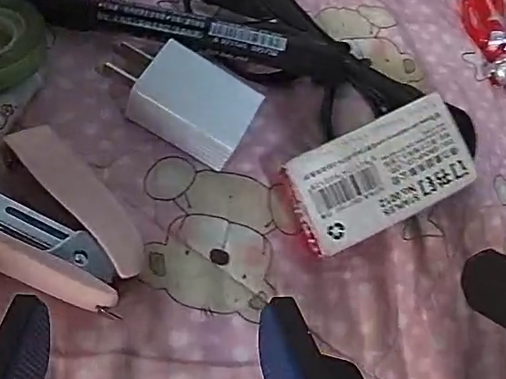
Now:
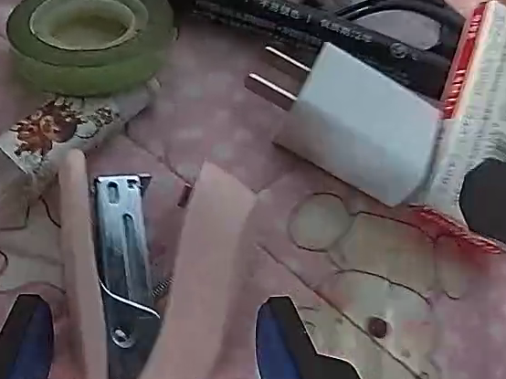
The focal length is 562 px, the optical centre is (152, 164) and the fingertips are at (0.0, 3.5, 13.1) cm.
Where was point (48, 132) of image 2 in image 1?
out of view
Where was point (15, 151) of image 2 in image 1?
out of view
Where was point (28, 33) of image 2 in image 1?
out of view
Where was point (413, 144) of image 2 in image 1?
[237, 115]
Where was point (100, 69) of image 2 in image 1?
out of view
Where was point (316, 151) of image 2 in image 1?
[155, 124]
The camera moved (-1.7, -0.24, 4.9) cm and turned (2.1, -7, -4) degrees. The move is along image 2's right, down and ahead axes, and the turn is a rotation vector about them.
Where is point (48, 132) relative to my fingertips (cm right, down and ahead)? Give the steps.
In image 1: out of view, so can't triangulate
Estimated depth ≈ 14.2 cm
Right of the camera = (x - centre x) · depth / focal length = (48 - 152) · 14.2 / 562 = -2.6 cm
Down from the camera = (y - centre y) · depth / focal length = (132 - 164) · 14.2 / 562 = -0.8 cm
Offset = (right, down, depth) - fingertips = (-2.6, -0.8, 14.2) - (0.0, 3.5, 13.1) = (-2.6, -4.3, 1.1) cm
Between the fingers? no
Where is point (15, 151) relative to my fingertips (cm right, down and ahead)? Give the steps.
In image 1: out of view, so can't triangulate
Estimated depth ≈ 13.8 cm
Right of the camera = (x - centre x) · depth / focal length = (15 - 152) · 13.8 / 562 = -3.4 cm
Down from the camera = (y - centre y) · depth / focal length = (151 - 164) · 13.8 / 562 = -0.3 cm
Offset = (right, down, depth) - fingertips = (-3.4, -0.3, 13.8) - (0.0, 3.5, 13.1) = (-3.4, -3.8, 0.7) cm
Between the fingers? no
